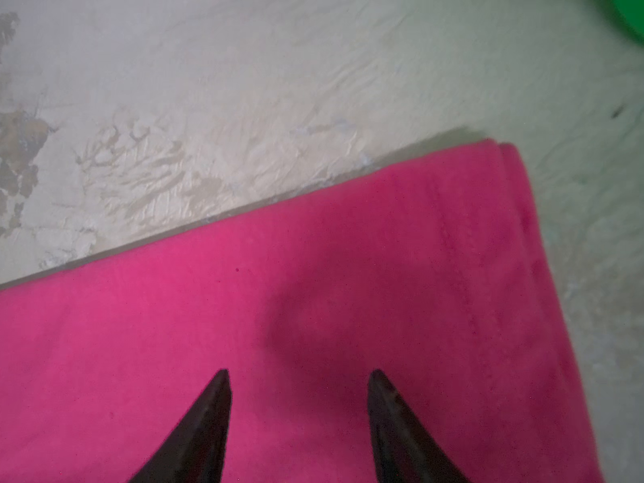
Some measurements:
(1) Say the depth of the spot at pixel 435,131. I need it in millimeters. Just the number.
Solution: 109
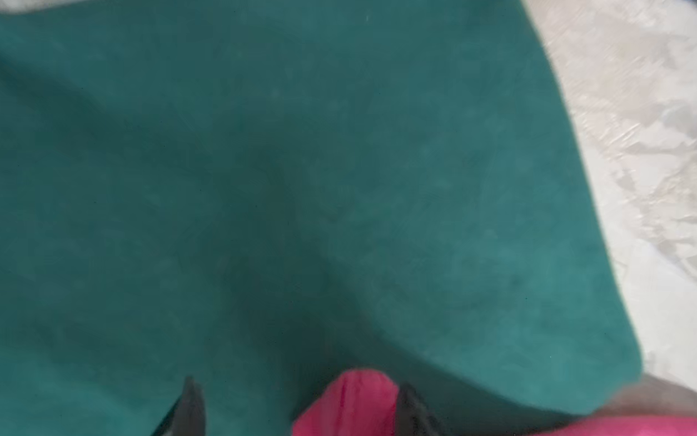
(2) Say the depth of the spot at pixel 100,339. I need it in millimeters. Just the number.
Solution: 115
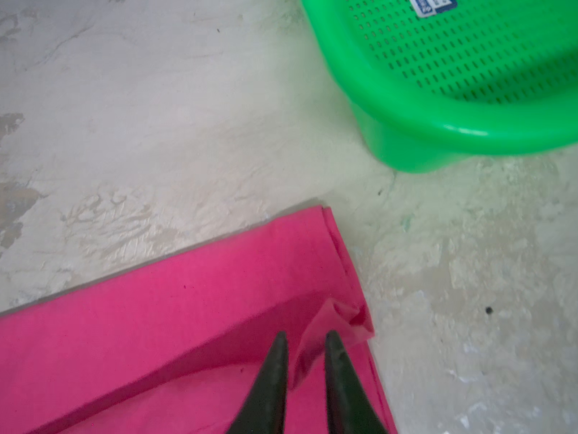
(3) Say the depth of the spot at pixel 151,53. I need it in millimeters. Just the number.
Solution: 243
